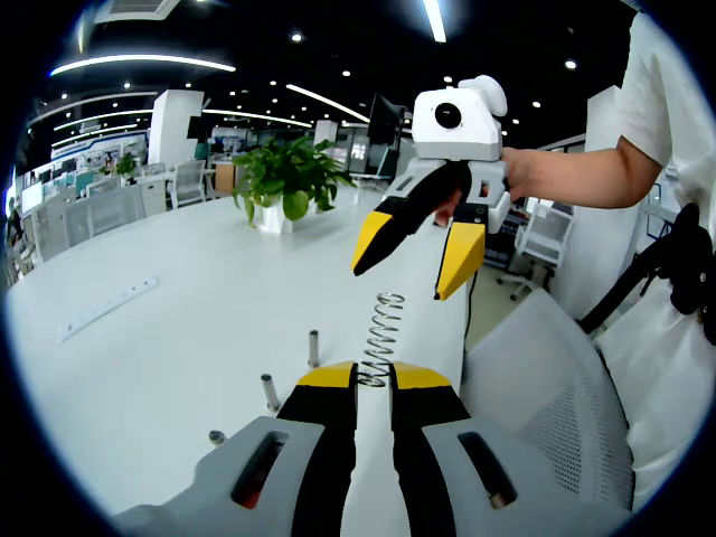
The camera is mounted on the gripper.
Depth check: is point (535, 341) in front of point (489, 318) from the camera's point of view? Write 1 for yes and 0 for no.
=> 1
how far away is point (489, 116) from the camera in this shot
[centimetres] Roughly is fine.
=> 14 cm
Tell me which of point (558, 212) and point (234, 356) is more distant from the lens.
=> Point (558, 212)
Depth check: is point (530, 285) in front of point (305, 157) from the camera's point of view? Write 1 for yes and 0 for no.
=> 0
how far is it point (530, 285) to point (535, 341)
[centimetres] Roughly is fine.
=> 298 cm
